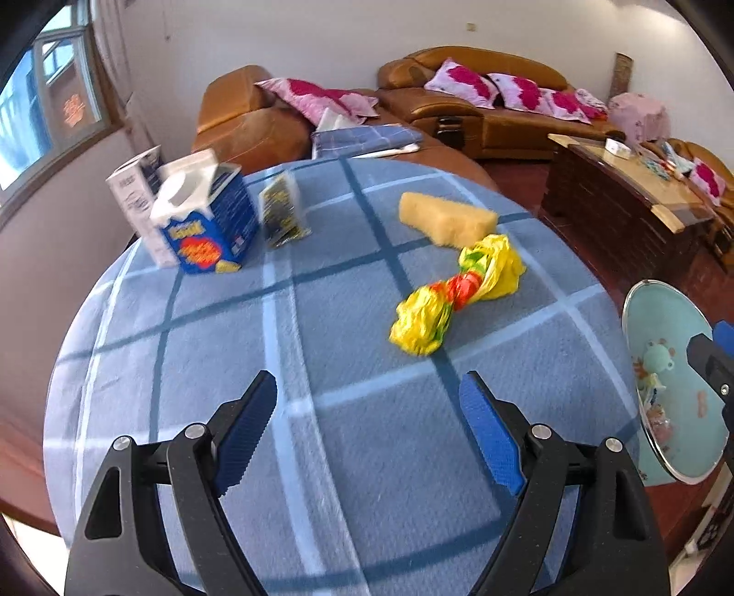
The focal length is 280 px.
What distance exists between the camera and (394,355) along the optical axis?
17.4 cm

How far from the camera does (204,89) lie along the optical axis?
58.55 inches

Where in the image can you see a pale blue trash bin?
(664,330)

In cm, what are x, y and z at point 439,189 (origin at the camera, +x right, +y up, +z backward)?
(7.7, 12.2, -28.3)

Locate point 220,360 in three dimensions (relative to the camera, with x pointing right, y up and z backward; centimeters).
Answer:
(-10.6, -4.3, -18.3)

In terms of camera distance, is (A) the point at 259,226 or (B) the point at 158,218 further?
(A) the point at 259,226

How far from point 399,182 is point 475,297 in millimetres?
189

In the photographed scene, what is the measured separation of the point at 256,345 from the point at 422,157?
2.886 feet

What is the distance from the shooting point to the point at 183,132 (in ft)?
5.44

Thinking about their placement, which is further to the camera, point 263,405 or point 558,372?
point 558,372

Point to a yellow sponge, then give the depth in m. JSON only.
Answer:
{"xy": [447, 220], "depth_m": 0.208}

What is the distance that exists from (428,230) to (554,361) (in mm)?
141

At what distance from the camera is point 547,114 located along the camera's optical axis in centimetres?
154.9

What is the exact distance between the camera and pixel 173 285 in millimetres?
242

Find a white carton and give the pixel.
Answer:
(133, 193)

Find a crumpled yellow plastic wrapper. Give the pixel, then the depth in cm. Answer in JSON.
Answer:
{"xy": [458, 293], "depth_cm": 16.9}

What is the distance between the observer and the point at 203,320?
20.8cm

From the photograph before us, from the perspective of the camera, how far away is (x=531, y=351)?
157 mm

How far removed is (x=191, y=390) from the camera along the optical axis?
0.549 ft

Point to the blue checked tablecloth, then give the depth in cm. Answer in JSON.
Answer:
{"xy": [348, 458], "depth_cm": 13.5}

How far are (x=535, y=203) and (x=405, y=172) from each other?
1.44 metres

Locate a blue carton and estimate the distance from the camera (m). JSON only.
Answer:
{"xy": [206, 220], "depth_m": 0.202}

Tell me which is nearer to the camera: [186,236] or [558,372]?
[558,372]
